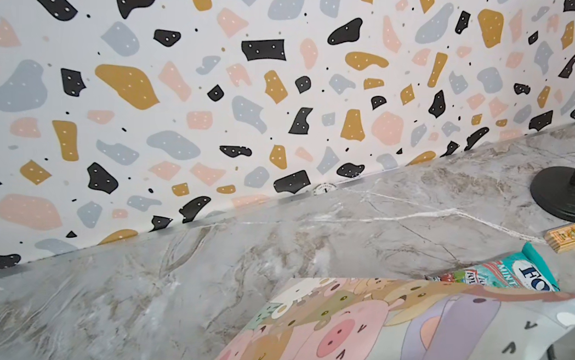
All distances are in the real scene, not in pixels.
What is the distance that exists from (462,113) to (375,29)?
0.222 metres

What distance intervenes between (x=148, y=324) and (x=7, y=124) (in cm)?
25.4

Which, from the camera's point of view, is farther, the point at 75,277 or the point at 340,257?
the point at 75,277

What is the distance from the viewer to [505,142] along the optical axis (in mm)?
645

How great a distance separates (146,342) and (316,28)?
404 mm

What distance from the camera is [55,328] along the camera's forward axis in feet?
1.549

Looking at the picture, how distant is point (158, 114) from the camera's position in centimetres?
52.0

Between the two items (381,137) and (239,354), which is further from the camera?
(381,137)

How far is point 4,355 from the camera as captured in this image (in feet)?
1.498

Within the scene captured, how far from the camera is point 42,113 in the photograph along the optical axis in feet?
1.623

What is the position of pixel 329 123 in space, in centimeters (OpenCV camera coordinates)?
(6.9, -7.6, 57.5)

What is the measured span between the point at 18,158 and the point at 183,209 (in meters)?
0.186

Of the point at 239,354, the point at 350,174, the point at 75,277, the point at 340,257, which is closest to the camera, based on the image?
the point at 239,354

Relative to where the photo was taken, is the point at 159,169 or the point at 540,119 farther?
the point at 540,119

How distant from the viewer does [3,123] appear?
1.612 ft

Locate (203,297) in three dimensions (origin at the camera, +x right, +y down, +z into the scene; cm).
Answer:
(-9.8, 13.7, 47.0)

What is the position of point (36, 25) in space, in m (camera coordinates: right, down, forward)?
(-0.234, -0.135, 0.451)

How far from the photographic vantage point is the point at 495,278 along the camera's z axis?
1.241 ft

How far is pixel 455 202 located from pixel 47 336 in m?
0.541

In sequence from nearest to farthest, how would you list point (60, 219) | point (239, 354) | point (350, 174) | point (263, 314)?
point (239, 354) → point (263, 314) → point (60, 219) → point (350, 174)

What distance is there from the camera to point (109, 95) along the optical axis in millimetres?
497

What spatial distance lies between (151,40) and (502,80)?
52.2cm

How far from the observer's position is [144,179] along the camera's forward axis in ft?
1.841
